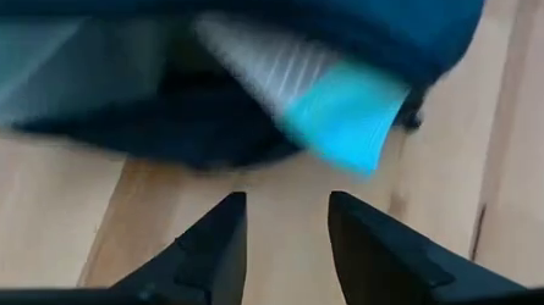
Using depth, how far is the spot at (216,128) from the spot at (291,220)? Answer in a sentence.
It comes to 0.06 metres.
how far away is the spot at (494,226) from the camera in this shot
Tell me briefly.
Around 0.20 metres.
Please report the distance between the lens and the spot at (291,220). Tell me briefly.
Roughly 0.20 metres from the viewpoint.
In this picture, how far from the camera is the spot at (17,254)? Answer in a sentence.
It's about 0.19 metres away.
